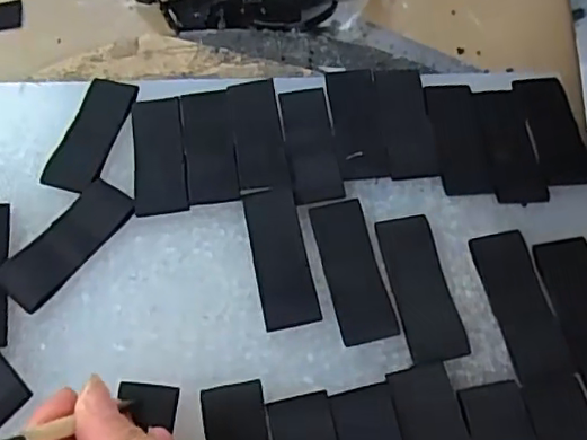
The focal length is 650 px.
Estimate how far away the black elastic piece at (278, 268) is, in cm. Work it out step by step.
Edges: (264, 190), (296, 326)
Actual span ~ 6.5 cm
Span in the image = sqrt((296 - 264)**2 + (326 - 190)**2) = 140 px
Distance from the camera = focal length * actual span / span in the image = 650 * 6.5 / 140 = 30.2 cm
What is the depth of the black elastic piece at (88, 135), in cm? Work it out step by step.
Edges: (114, 81), (62, 189)
Actual span ~ 6.2 cm
Span in the image = sqrt((114 - 62)**2 + (189 - 81)**2) = 120 px
Distance from the camera = focal length * actual span / span in the image = 650 * 6.2 / 120 = 33.6 cm
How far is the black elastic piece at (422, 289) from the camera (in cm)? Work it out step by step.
Edges: (399, 219), (443, 361)
Actual span ~ 6.7 cm
Span in the image = sqrt((443 - 399)**2 + (361 - 219)**2) = 149 px
Distance from the camera = focal length * actual span / span in the image = 650 * 6.7 / 149 = 29.2 cm
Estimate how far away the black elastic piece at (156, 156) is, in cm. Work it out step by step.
Edges: (152, 100), (163, 214)
Actual span ~ 5.8 cm
Span in the image = sqrt((163 - 152)**2 + (214 - 100)**2) = 115 px
Distance from the camera = focal length * actual span / span in the image = 650 * 5.8 / 115 = 32.8 cm
